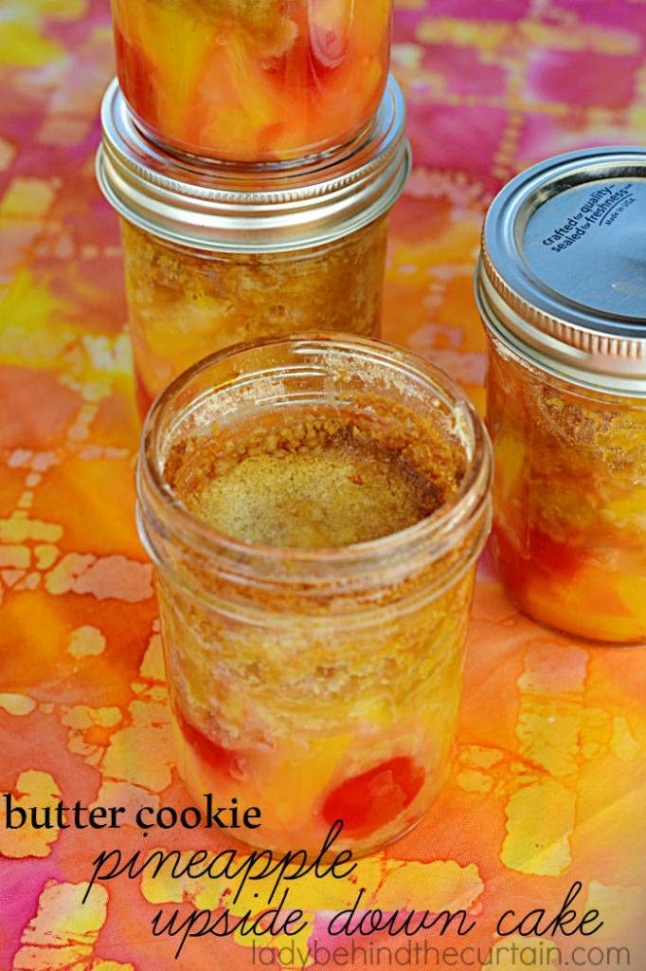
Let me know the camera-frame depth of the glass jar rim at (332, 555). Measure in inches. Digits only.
14.3
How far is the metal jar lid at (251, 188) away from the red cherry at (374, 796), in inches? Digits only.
5.5
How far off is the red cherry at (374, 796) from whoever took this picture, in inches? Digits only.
15.8
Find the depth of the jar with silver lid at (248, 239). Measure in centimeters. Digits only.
43.5
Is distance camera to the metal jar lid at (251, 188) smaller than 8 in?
No
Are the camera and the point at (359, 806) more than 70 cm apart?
No
